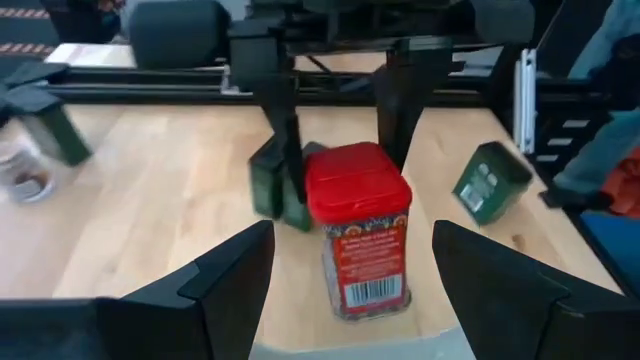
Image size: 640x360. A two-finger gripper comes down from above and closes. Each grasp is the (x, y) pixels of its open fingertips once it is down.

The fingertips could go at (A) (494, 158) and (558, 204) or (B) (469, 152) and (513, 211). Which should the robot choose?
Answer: B

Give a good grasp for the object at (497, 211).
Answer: [[467, 154], [524, 205]]

